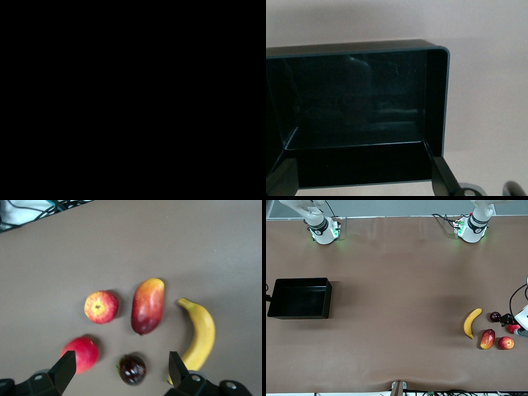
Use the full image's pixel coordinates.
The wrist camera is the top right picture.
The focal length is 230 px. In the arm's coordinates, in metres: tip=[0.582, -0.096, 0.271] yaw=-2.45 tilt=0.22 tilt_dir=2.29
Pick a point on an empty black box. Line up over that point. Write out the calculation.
Empty black box: pixel (437, 100)
Spot straight below the gripper: (371, 62)
Error right in the picture: about 0.107 m
Error up in the picture: about -0.048 m
Picture right, in the arm's axes = (cos(yaw), sin(yaw)) = (cos(-2.45), sin(-2.45)) = (-0.770, -0.638)
Picture up, in the arm's axes = (-sin(yaw), cos(yaw)) = (0.638, -0.770)
Move = error right * picture right + error up * picture up = 0.107 * (-0.770, -0.638) + (-0.048) * (0.638, -0.770) = (-0.113, -0.031) m
Goal = tip + move = (0.582, -0.096) + (-0.113, -0.031) = (0.469, -0.127) m
Length of the move = sqrt((-0.113)^2 + (-0.031)^2) = 0.117 m
Lined up before the move (within 0.02 m)? 0.117 >= 0.02, so no
